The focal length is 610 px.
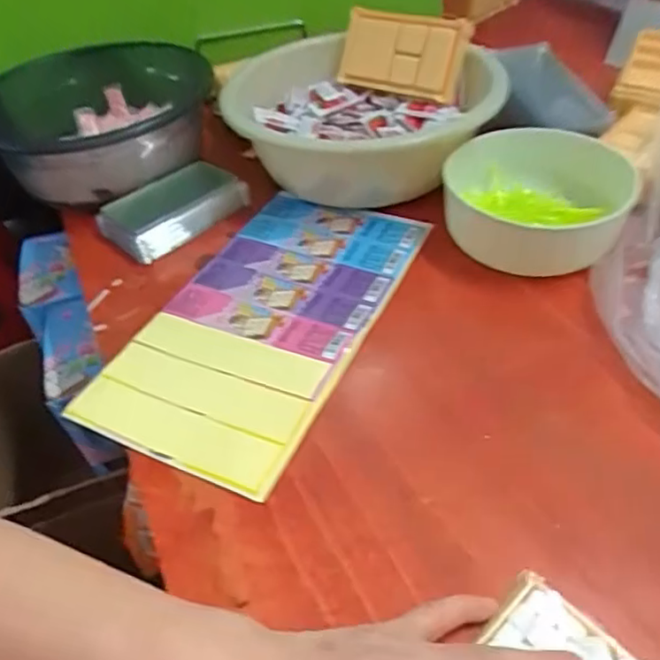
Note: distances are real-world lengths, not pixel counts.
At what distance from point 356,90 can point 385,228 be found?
0.20 meters

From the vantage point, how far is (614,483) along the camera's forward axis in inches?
15.41

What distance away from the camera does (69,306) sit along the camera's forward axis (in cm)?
77.4

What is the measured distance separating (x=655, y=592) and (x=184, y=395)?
13.18 inches

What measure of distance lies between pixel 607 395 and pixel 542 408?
46 mm

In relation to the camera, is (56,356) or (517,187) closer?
(517,187)

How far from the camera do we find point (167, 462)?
425 millimetres

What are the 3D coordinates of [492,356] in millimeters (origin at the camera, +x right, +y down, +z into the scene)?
(122, 20, 459)

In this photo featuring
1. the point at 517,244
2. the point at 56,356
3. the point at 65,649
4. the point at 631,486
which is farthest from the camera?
the point at 56,356

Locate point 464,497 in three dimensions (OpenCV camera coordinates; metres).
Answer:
(0.087, 0.108, 0.393)

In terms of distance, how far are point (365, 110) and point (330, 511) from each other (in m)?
0.48

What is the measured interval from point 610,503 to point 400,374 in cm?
16.6

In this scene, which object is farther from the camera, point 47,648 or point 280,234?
point 280,234

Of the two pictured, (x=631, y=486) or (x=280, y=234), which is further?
(x=280, y=234)

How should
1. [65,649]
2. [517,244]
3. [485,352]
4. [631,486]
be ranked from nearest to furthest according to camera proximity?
[65,649]
[631,486]
[485,352]
[517,244]

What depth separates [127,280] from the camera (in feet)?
1.88

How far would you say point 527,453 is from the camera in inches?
16.27

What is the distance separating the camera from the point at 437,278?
1.771ft

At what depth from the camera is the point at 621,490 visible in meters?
0.39

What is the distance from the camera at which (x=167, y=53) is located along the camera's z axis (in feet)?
2.38

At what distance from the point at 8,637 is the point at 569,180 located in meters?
0.56

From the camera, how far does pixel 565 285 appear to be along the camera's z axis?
530mm

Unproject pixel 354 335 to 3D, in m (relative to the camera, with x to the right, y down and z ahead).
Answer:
(0.020, 0.005, 0.497)
